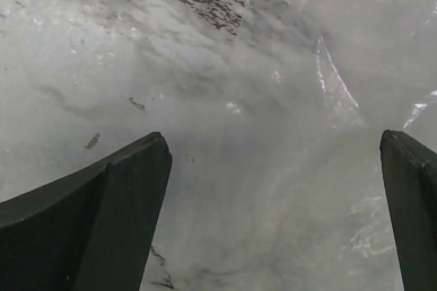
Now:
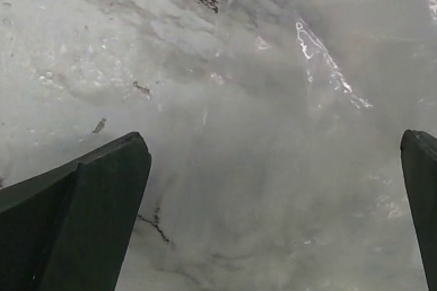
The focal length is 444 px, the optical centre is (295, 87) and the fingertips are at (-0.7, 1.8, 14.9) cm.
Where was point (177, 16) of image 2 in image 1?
[176, 31]
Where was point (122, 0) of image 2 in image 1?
[120, 14]
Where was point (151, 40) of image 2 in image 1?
[149, 55]
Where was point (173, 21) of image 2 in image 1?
[172, 37]
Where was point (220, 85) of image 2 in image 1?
[219, 104]
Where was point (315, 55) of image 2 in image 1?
[327, 84]
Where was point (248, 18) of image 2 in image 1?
[261, 42]
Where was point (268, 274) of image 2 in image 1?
out of view
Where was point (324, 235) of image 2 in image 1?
[314, 256]
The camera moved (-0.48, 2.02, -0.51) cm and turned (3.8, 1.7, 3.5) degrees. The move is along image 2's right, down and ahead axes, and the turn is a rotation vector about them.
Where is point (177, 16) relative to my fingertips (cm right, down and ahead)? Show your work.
Same point in image 1: (176, 31)
Lens distortion: small
Corrected for the turn = (176, 31) rotated by (-3.8, -1.7, -3.5) degrees = (160, 68)
Disparity in y = 68 - 16 = 52 px
Pixels from centre = 68 - 87 = -19 px
Depth = (focal length * move down - pixels from centre * move ahead) / disparity = (444 * 2.02 - (-19) * (-0.51)) / 52 = (896.88 - 9.69) / 52 = 887.19 / 52 = 17.1 cm
Right of the camera = (x - centre x) * depth / focal length = (177 - 295) * 17.1 / 444 = -4.5 cm
Down from the camera = (y - centre y) * depth / focal length = (16 - 87) * 17.1 / 444 = -2.7 cm
From the fingertips = (right, down, depth) - fingertips = (-4.5, -2.7, 17.1) - (-0.7, 1.8, 14.9) = (-3.8, -4.5, 2.2) cm
Is that point where the fingertips would close? no
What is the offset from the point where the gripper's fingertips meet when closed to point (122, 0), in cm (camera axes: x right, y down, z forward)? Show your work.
Same point in image 1: (120, 14)
Lens distortion: small
Corrected for the turn = (120, 14) rotated by (-3.8, -1.7, -3.5) degrees = (103, 54)
Disparity in y = 54 - 0 = 54 px
Pixels from centre = 54 - 87 = -33 px
Depth = (focal length * move down - pixels from centre * move ahead) / disparity = (444 * 2.02 - (-33) * (-0.51)) / 54 = (896.88 - 16.83) / 54 = 880.05 / 54 = 16.3 cm
Right of the camera = (x - centre x) * depth / focal length = (122 - 295) * 16.3 / 444 = -6.4 cm
Down from the camera = (y - centre y) * depth / focal length = (0 - 87) * 16.3 / 444 = -3.2 cm
From the fingertips = (right, down, depth) - fingertips = (-6.4, -3.2, 16.3) - (-0.7, 1.8, 14.9) = (-5.7, -5.0, 1.4) cm
Is that point where the fingertips would close? no
